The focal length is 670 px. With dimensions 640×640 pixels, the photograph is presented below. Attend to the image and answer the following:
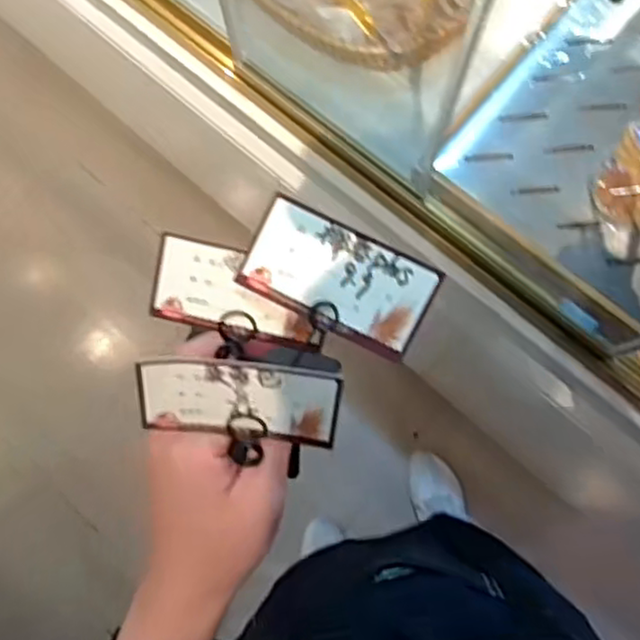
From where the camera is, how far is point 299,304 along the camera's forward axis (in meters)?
0.323

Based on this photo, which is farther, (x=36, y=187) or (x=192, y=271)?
(x=36, y=187)

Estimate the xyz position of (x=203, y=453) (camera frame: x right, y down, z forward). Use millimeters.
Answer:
(-55, 58, 326)

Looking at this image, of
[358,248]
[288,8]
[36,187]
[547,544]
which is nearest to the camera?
[358,248]

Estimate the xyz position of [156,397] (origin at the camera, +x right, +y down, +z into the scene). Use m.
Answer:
(-0.074, 0.032, 0.309)

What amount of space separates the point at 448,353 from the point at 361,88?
25.10 inches

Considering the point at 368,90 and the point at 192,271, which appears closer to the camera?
the point at 192,271

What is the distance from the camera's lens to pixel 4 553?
4.450 ft

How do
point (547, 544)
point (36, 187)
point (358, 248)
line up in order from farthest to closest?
point (36, 187) > point (547, 544) > point (358, 248)

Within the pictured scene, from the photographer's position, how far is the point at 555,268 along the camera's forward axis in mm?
664

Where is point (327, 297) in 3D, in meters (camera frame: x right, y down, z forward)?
(0.003, -0.014, 0.322)

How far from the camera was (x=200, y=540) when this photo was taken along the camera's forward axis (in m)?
0.334

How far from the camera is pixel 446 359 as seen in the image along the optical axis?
126.2 centimetres

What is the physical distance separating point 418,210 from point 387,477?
0.717 metres

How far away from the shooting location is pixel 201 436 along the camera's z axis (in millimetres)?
324

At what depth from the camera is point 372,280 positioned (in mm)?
319

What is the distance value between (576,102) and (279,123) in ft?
1.065

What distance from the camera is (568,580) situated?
4.141 ft

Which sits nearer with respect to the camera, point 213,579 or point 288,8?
point 213,579

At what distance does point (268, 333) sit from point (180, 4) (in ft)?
1.928

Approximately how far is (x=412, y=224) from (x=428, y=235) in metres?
0.021

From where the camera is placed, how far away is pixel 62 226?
147.3 cm

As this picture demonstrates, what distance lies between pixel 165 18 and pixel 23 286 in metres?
0.913
